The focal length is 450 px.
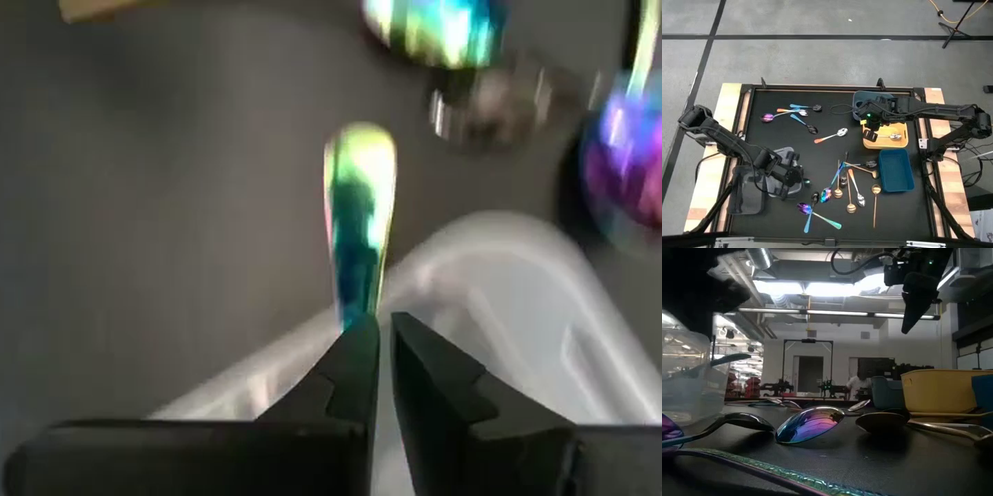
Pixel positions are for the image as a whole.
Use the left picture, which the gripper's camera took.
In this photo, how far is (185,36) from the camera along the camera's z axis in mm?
210

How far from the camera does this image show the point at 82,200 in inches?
8.20

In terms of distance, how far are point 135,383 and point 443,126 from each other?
0.581 feet

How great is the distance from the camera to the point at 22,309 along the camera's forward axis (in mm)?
207

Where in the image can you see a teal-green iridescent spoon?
[358, 207]

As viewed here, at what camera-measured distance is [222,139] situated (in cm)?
20.4

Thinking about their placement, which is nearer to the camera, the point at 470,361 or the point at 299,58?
the point at 470,361

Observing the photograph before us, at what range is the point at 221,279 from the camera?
198mm

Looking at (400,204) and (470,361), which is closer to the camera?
(470,361)

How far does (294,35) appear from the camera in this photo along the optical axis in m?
0.205

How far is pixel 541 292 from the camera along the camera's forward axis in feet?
0.605

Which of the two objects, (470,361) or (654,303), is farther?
(654,303)

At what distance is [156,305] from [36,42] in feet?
0.467

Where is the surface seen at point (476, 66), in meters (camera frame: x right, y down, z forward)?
(0.064, -0.079, 0.194)

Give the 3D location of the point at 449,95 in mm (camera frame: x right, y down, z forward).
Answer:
(52, -67, 195)

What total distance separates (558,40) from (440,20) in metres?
0.056

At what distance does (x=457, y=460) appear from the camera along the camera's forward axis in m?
0.061

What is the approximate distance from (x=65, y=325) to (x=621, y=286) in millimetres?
243
